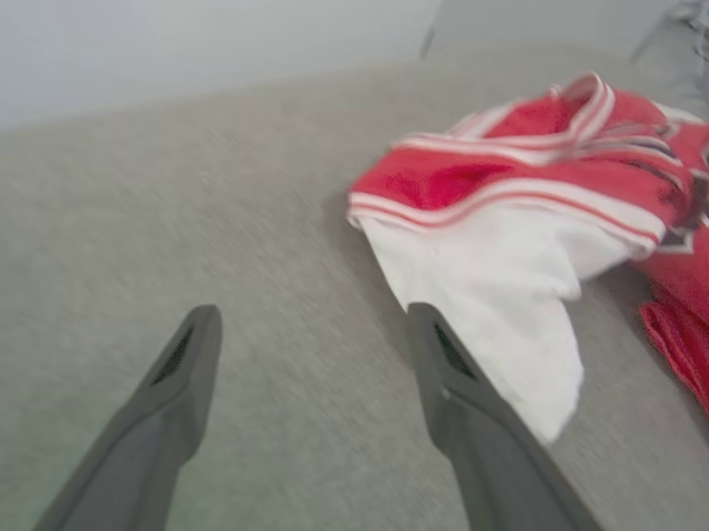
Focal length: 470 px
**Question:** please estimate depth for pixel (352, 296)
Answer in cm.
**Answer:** Pixel (352, 296) has a depth from the camera of 21.1 cm.

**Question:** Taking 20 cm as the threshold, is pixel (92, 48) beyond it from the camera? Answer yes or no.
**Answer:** yes

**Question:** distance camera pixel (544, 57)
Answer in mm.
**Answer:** Pixel (544, 57) is at a depth of 461 mm.

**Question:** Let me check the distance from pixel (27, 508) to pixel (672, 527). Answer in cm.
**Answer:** The estimated distance from pixel (672, 527) to pixel (27, 508) is 23.4 cm.

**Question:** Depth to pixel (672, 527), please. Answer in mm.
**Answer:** Along the camera's viewing axis, pixel (672, 527) is 195 mm out.

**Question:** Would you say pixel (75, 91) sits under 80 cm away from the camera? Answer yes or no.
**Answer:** yes

